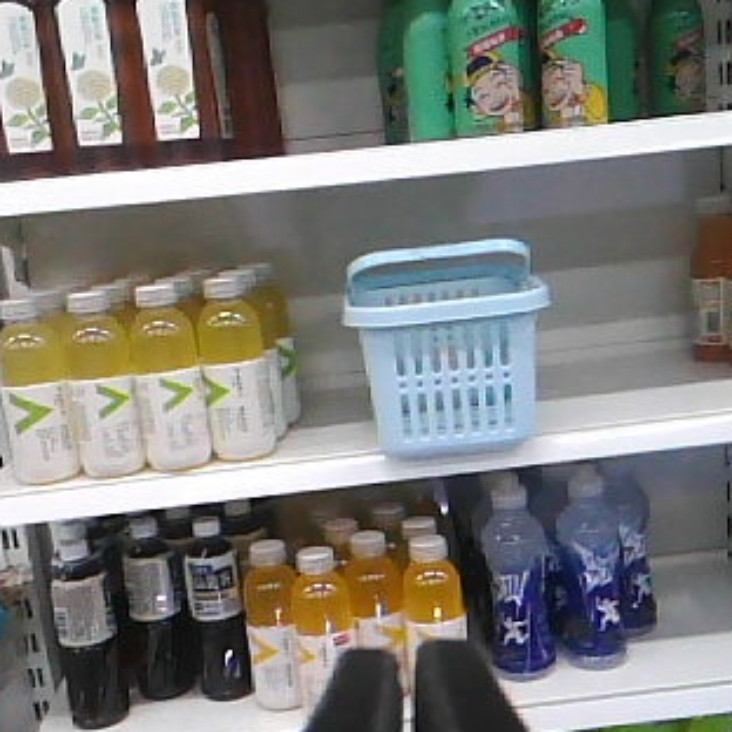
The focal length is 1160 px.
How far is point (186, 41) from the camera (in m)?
1.086
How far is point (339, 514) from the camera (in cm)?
133.0
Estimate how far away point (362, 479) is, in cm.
114.3
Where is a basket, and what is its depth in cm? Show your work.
Pixel: (446, 350)
Endpoints: (364, 359), (536, 339)
Span in pixels = √((536 - 364)² + (359 - 339)²) = 173 px
True span ≈ 16.2 cm
Distance = focal length × true span / span in pixels = 1160 × 16.2 / 173 = 108.6 cm
